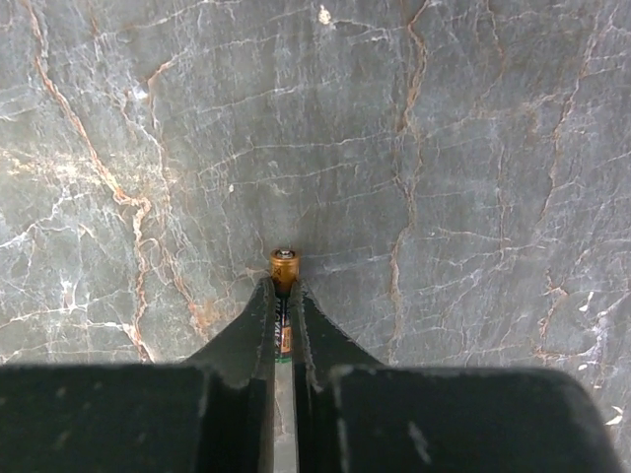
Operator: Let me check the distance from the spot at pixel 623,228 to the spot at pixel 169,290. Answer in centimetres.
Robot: 17.1
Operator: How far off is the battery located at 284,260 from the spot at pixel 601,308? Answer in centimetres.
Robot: 13.5
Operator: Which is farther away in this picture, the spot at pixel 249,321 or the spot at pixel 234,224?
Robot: spot at pixel 234,224
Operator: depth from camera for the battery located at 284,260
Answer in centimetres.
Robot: 14.5
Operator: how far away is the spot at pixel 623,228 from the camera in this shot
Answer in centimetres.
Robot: 16.8
